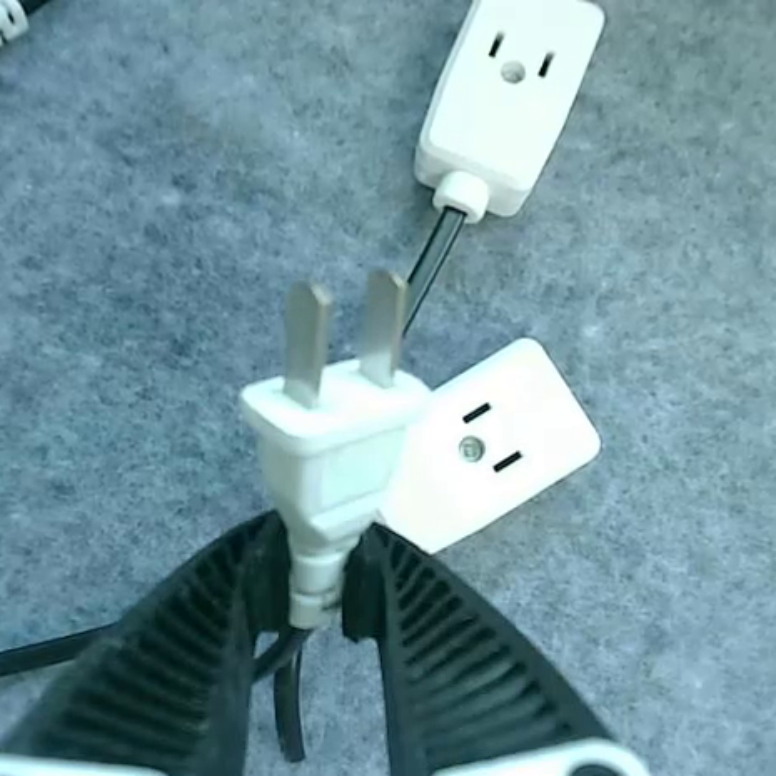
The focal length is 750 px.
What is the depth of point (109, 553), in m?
0.163
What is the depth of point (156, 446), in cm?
16.7
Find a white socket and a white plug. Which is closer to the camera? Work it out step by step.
White socket: pixel (489, 446), depth ≈ 15.3 cm
White plug: pixel (332, 443), depth ≈ 10.1 cm
Compare the depths: 10.1 < 15.3
Closer: white plug
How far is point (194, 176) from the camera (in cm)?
17.5
